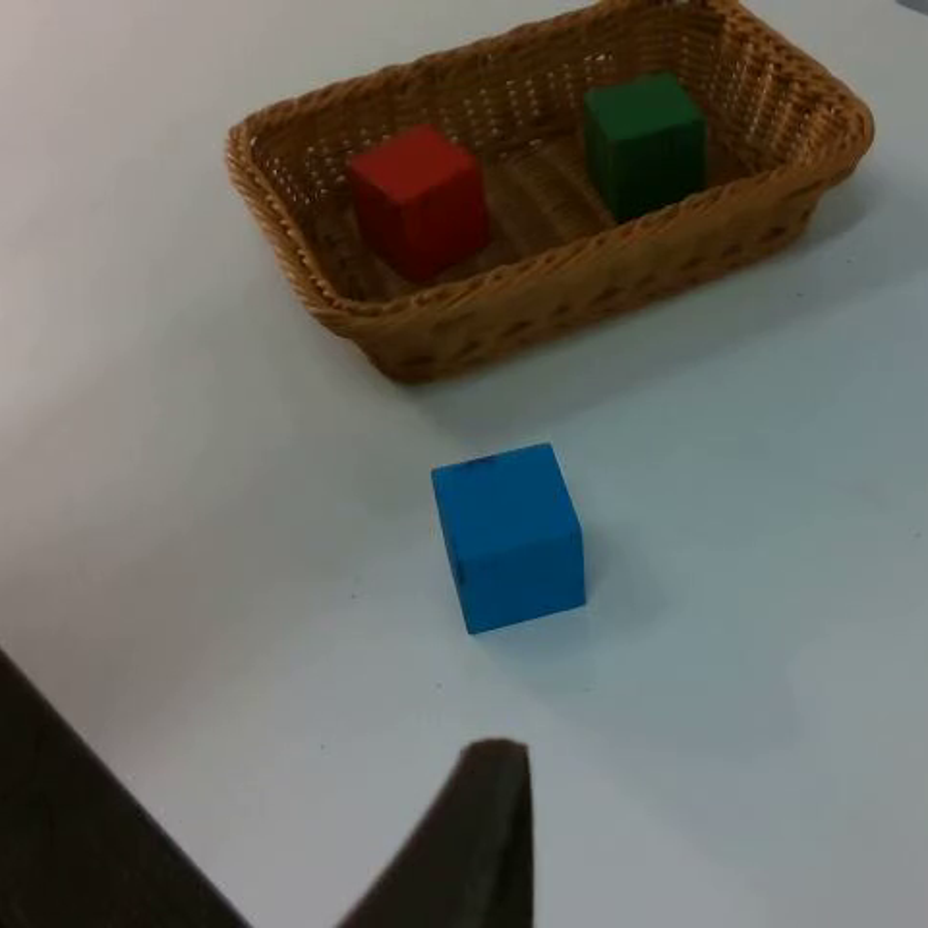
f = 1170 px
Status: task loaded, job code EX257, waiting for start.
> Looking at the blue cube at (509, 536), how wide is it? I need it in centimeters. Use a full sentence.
Measured across, the blue cube at (509, 536) comes to 5.1 cm.
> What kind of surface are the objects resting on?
A plain white surface
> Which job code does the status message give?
EX257
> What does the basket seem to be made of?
It seems to be made of woven wicker or a similar material.
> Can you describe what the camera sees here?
A blue cube sits on a pale surface in front of a brown basket that holds a red cube and a green cube. Dark, blurry parts that look like gripper fingers show at the bottom and lower left of the view.
